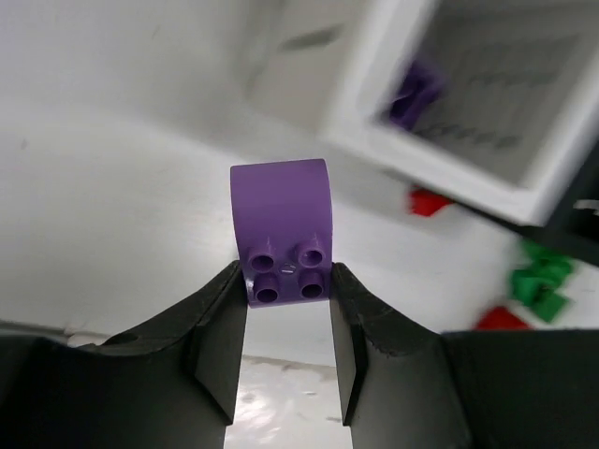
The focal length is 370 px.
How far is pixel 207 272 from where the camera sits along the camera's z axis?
0.257 meters

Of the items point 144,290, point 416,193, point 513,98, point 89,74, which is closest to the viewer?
point 513,98

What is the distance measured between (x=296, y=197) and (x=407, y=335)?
0.057 m

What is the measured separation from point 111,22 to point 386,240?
0.226m

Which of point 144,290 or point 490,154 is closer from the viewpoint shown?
point 490,154

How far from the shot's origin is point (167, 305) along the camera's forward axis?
0.848 feet

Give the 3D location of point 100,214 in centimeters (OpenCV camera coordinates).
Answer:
(-12.3, -0.9, 22.2)

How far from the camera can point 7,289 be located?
224 mm

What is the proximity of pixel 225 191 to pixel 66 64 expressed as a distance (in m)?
0.107

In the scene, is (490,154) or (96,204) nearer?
(490,154)

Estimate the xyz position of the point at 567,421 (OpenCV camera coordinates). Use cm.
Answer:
(2.1, 1.5, 2.9)

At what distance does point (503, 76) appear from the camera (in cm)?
16.8

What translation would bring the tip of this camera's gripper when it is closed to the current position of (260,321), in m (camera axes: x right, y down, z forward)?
(-0.027, 0.055, 0.137)

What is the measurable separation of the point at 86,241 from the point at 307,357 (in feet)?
0.635

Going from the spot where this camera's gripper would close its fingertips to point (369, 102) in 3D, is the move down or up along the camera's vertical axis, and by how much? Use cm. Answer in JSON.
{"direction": "up", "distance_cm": 5.4}

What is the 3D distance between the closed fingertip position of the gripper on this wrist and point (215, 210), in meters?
0.110

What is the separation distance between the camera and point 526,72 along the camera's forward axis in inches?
6.20

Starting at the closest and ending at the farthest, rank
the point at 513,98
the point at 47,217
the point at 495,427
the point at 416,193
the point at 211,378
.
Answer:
the point at 495,427 < the point at 211,378 < the point at 513,98 < the point at 47,217 < the point at 416,193

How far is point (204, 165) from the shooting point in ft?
0.750

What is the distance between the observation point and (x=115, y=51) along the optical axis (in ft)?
0.632

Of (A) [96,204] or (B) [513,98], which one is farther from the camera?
(A) [96,204]

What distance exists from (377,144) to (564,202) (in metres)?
0.093

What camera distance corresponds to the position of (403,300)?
0.320 meters

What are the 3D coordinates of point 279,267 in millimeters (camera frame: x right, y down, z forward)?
(-8, 13, 125)

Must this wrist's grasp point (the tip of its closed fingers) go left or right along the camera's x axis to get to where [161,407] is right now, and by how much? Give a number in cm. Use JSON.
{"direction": "left", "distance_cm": 1.8}

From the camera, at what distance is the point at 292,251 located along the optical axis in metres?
0.122

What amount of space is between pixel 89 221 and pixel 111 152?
4.5 centimetres
